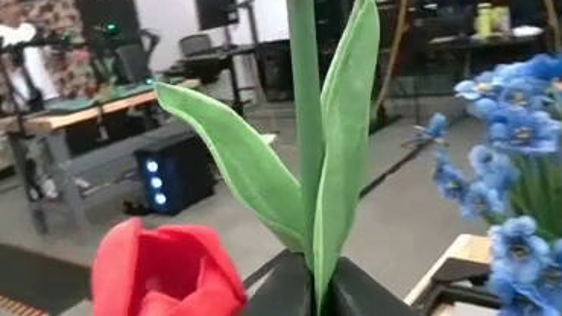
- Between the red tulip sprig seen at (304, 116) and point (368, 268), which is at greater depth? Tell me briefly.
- Point (368, 268) is the farther one.
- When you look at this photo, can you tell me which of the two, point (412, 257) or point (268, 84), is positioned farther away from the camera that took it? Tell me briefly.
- I think point (268, 84).
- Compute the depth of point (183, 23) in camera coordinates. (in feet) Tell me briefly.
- About 16.6 feet.
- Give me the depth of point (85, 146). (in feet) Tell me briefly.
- I'd say 11.0 feet.
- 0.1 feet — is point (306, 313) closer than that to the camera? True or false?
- false
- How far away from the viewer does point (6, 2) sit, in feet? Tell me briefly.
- Point (6, 2) sits about 11.9 feet away.
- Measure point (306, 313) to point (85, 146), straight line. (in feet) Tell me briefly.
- It's about 11.7 feet.
